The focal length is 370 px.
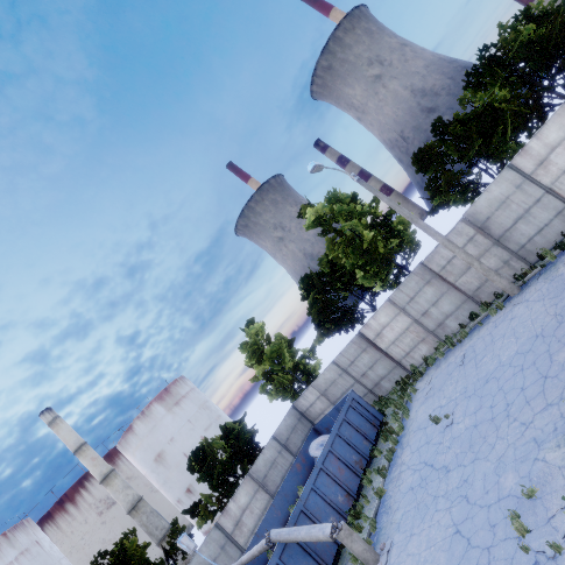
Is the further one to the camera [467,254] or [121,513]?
[121,513]

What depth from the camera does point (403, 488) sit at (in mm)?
13860

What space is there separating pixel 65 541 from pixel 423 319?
82.5 m

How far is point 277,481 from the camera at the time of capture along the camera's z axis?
23.0 m

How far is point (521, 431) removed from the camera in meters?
10.2

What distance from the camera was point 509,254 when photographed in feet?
54.3

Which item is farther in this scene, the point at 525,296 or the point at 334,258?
the point at 334,258

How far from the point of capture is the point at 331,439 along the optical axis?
702 inches

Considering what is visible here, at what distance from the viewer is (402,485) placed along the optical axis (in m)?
14.1

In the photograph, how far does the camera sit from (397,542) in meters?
12.0

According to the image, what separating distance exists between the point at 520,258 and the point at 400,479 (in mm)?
10615

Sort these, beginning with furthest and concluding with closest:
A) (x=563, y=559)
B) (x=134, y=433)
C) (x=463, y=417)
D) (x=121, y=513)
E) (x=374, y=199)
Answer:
(x=121, y=513)
(x=134, y=433)
(x=374, y=199)
(x=463, y=417)
(x=563, y=559)

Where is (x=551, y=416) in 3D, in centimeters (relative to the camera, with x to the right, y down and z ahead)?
(673, 327, 952)

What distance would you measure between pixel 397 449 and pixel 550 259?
33.2ft

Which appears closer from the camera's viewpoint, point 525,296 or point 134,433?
point 525,296

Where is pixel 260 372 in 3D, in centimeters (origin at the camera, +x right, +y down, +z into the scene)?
(-167, 683, 3012)

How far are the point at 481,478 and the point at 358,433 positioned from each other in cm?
878

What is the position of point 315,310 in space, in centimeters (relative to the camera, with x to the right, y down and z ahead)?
(222, 170, 2500)

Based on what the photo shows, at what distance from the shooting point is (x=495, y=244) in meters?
16.6

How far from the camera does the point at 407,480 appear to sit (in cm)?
1402

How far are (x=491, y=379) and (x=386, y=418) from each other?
26.9 ft

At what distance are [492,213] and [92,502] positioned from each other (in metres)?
86.7

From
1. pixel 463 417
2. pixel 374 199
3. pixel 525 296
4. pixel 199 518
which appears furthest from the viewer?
pixel 199 518
